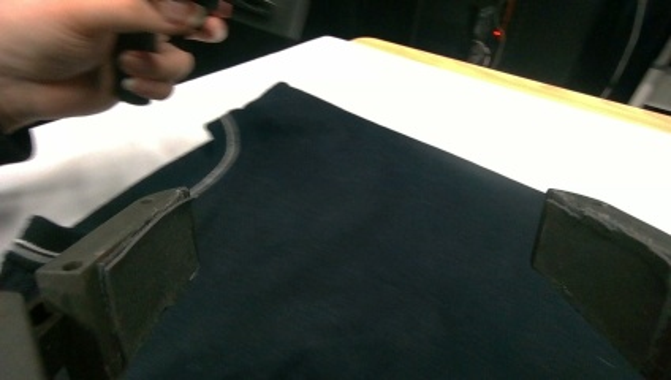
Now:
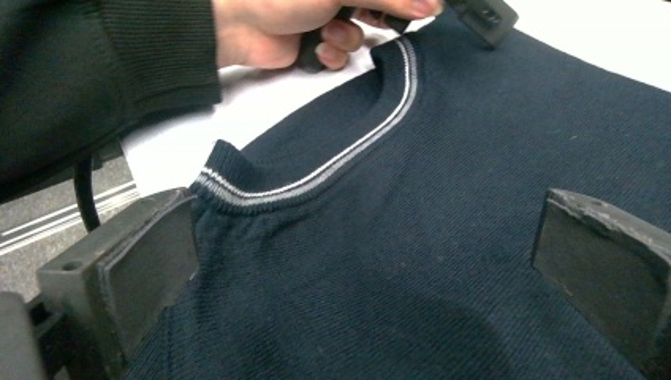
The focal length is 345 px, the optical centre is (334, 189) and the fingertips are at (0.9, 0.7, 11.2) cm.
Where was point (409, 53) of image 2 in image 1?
[231, 125]
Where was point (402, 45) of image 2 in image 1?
[226, 119]
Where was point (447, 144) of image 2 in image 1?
[252, 197]
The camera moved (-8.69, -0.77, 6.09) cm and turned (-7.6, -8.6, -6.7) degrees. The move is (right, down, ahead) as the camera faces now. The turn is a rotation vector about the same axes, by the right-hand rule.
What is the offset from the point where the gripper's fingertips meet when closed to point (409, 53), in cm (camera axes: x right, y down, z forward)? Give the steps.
Same point in image 1: (231, 125)
Lens distortion: small
Corrected for the turn = (231, 125) rotated by (7.6, 8.6, 6.7) degrees = (293, 70)
Disparity in x = 293 − 409 = -116 px
Pixels from centre = 293 − 334 = -41 px
Depth = (focal length × move right − pixels from centre × move ahead) / disparity = (345 × (-8.69) − (-41) × 6.09) / (-116) = (-2998.05 − (-249.69)) / (-116) = -2748.36 / (-116) = 23.7 cm
Right of the camera = (x − centre x) × depth / focal length = (409 − 334) × 23.7 / 345 = 5.2 cm
Down from the camera = (y − centre y) × depth / focal length = (53 − 189) × 23.7 / 345 = -9.3 cm
Offset = (right, down, depth) − fingertips = (5.2, -9.3, 23.7) − (0.9, 0.7, 11.2) = (4.3, -10.0, 12.5) cm
Would the fingertips close on that exact spot? no
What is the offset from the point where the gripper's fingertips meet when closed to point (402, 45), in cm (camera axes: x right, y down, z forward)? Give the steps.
Same point in image 1: (226, 119)
Lens distortion: small
Corrected for the turn = (226, 119) rotated by (7.6, 8.6, 6.7) degrees = (289, 64)
Disparity in x = 289 − 402 = -113 px
Pixels from centre = 289 − 334 = -45 px
Depth = (focal length × move right − pixels from centre × move ahead) / disparity = (345 × (-8.69) − (-45) × 6.09) / (-113) = (-2998.05 − (-274.05)) / (-113) = -2724 / (-113) = 24.1 cm
Right of the camera = (x − centre x) × depth / focal length = (402 − 334) × 24.1 / 345 = 4.8 cm
Down from the camera = (y − centre y) × depth / focal length = (45 − 189) × 24.1 / 345 = -10.1 cm
Offset = (right, down, depth) − fingertips = (4.8, -10.1, 24.1) − (0.9, 0.7, 11.2) = (3.9, -10.8, 12.9) cm
Would the fingertips close on that exact spot? no
